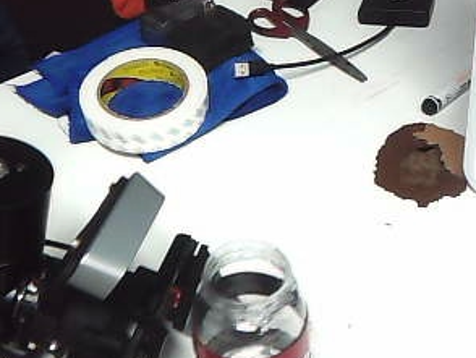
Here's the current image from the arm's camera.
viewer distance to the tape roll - 0.649 m.
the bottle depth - 0.364 m.
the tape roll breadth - 0.116 m.
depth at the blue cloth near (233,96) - 0.692 m.
